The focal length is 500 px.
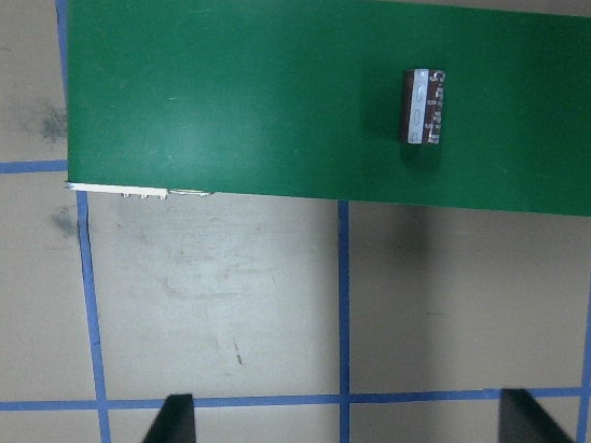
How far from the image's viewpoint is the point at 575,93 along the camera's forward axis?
380mm

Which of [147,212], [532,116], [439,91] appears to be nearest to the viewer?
[439,91]

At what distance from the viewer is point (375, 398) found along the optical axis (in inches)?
19.53

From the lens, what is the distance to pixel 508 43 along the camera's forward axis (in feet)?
1.231

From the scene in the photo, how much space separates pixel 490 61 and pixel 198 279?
315 millimetres

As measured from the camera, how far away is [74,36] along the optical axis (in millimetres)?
372

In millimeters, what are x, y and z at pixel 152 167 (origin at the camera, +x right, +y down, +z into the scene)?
(-110, -42, 386)

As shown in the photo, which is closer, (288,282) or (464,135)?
(464,135)

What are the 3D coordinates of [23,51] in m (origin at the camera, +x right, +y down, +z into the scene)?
(-0.240, -0.150, 0.443)

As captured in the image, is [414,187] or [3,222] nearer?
[414,187]

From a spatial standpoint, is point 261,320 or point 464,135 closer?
point 464,135

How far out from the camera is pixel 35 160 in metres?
0.460

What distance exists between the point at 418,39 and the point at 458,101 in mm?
56

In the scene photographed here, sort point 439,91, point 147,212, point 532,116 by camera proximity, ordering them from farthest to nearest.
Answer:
point 147,212 > point 532,116 > point 439,91

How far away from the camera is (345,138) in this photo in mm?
385

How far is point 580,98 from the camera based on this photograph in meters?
0.380

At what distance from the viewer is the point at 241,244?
0.471 meters

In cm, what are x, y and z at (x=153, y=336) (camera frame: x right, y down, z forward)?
(-13.8, 11.2, 48.8)

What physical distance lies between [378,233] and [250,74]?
188 mm

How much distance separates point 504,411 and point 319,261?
335 millimetres

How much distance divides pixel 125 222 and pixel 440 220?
29.5 centimetres

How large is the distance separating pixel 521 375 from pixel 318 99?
1.115ft

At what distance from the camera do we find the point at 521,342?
485 millimetres
